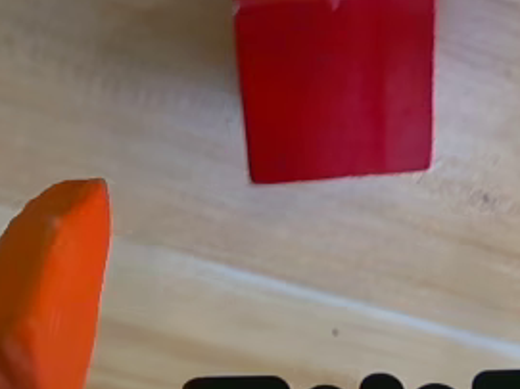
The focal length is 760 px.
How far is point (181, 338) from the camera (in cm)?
22.7
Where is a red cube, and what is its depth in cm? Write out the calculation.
Pixel: (334, 33)
Edges: (240, 75), (431, 59)
Size in pixels = √((431 − 240)² + (75 − 59)²) = 192 px
Real size ≈ 3.8 cm
Distance = focal length × real size ÷ size in pixels = 760 × 3.8 ÷ 192 = 15.0 cm
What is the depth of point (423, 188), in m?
0.21
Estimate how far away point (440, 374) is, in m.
0.24
